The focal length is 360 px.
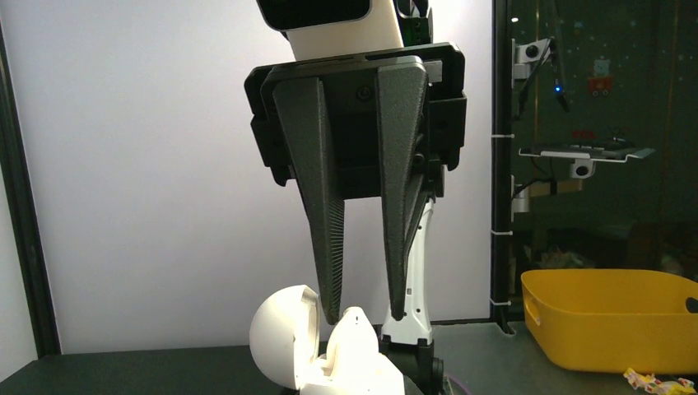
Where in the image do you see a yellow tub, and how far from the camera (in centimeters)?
(613, 321), 57.2 centimeters

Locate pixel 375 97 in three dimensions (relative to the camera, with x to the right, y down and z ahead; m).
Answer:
(0.010, -0.043, 0.150)

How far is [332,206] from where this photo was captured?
0.139 metres

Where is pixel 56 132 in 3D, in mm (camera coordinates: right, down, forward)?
(-625, -143, 748)

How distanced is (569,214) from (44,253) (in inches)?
97.39

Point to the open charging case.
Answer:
[354, 366]

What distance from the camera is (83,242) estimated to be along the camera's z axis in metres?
0.784

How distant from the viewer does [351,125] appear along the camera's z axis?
161mm

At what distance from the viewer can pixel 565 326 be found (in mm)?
595

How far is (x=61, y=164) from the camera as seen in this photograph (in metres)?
0.758

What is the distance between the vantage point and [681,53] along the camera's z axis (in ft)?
7.199

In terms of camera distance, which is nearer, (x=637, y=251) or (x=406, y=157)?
(x=406, y=157)

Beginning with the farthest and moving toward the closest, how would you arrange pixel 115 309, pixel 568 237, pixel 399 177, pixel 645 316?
pixel 568 237 → pixel 115 309 → pixel 645 316 → pixel 399 177

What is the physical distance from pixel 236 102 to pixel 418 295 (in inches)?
21.31

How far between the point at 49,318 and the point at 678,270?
3.207 metres

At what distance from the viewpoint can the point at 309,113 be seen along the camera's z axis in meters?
0.140

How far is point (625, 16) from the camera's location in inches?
86.99

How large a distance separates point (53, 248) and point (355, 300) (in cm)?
68.3

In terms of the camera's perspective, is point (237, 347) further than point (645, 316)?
Yes
